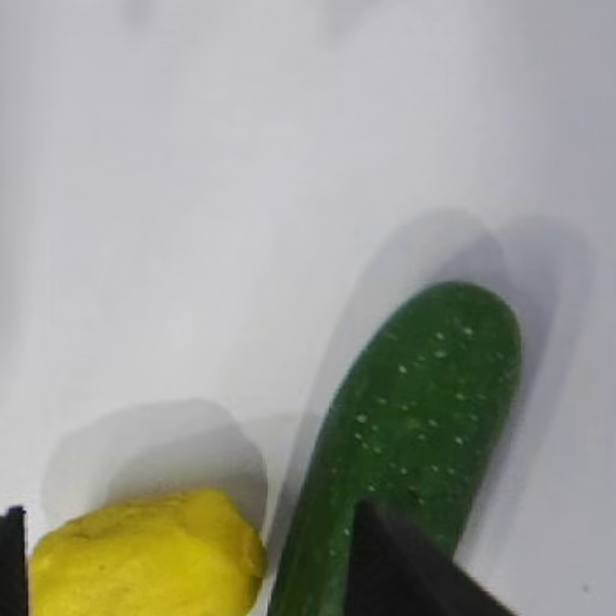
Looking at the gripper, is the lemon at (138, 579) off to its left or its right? Left
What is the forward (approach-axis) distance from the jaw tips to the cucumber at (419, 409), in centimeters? Approximately 10.7 centimeters
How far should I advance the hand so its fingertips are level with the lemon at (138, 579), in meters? Approximately 0.105 meters
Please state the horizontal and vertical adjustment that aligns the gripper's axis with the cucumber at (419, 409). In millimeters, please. Right by 66 millimeters; down by 27 millimeters
